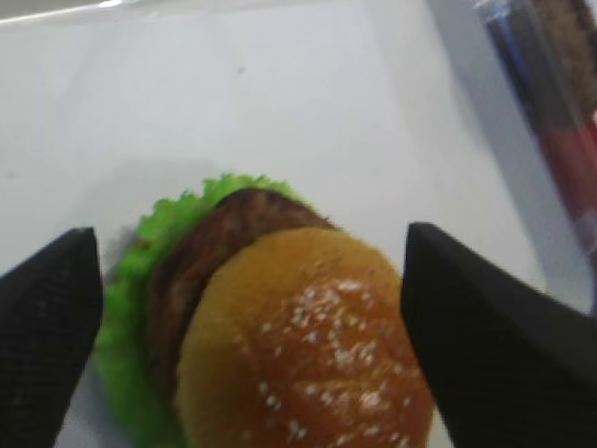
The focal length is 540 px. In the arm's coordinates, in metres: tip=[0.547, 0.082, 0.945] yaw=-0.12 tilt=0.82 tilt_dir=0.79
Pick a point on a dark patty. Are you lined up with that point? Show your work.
Dark patty: pixel (213, 239)
Where the gripper would land if it went straight down: (131, 286)
Offset right in the image ≈ 0.021 m
Offset up in the image ≈ 0.015 m
Image right, in the arm's axes = (cos(yaw), sin(yaw)) = (cos(-0.12), sin(-0.12)) = (0.993, -0.120)
Image up, in the arm's axes = (-sin(yaw), cos(yaw)) = (0.120, 0.993)
Move = offset right × image right + offset up × image up = 0.021 × (0.993, -0.120) + 0.015 × (0.120, 0.993) = (0.023, 0.012) m
New position = tip + move = (0.547, 0.082) + (0.023, 0.012) = (0.570, 0.094) m
Length of the move = √(0.023² + 0.012²) = 0.026 m
Lined up (within 0.02 m)? 0.026 ≥ 0.02, so no
